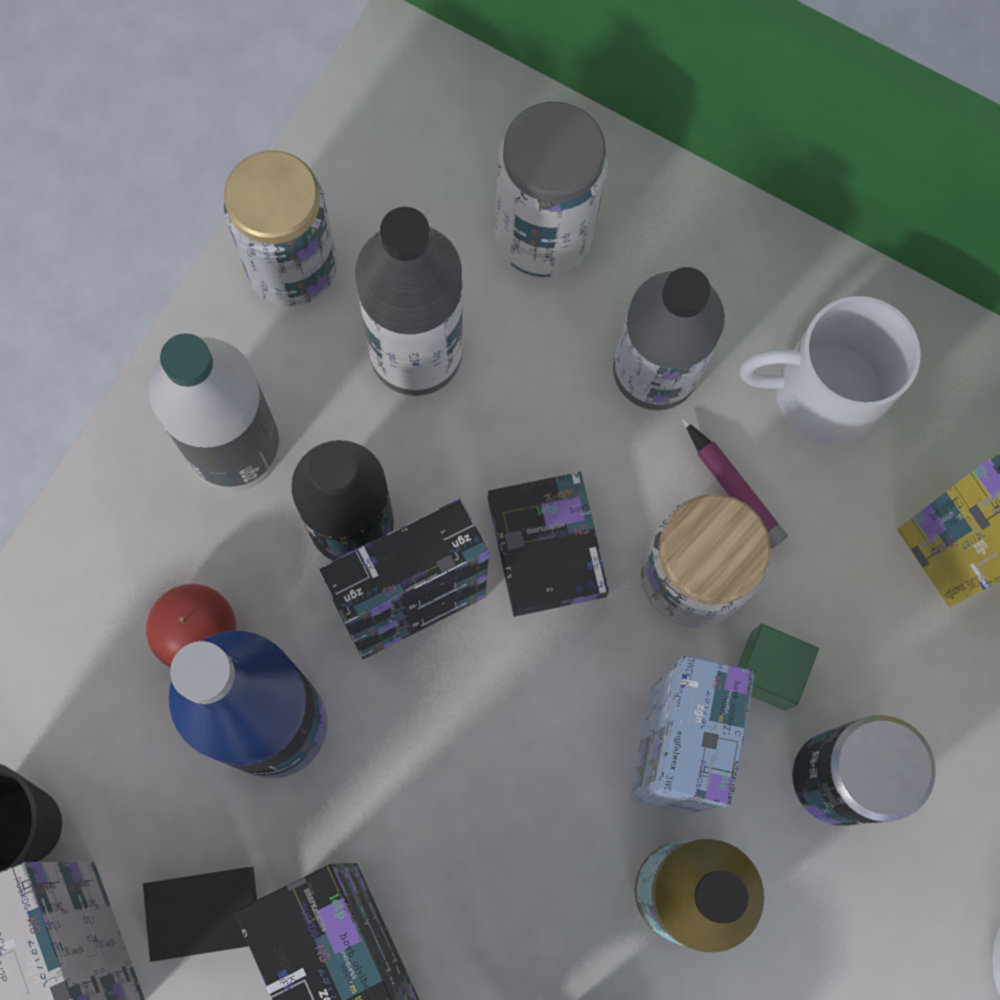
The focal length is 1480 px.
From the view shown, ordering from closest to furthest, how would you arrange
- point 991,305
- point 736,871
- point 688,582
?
point 736,871, point 688,582, point 991,305

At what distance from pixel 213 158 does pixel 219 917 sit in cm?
137.9

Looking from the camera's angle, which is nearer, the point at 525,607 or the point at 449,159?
the point at 525,607

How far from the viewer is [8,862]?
1007mm

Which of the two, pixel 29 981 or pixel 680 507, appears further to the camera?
pixel 680 507

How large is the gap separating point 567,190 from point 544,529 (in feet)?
0.777

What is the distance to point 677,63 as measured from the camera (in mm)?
1056

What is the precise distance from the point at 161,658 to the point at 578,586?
0.292 m

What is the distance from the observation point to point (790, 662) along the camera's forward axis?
3.352ft

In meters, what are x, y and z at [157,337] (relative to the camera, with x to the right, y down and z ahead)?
(-0.256, -0.122, 1.112)

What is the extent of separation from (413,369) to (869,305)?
322 millimetres

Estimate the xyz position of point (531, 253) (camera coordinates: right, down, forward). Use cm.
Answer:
(2.3, -18.0, 108.5)

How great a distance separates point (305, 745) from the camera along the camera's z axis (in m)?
0.961

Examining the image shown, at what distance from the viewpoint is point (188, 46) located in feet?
7.074

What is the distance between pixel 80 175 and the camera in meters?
2.104

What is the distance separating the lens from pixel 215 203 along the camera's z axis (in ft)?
6.887

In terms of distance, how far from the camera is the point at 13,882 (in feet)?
2.798
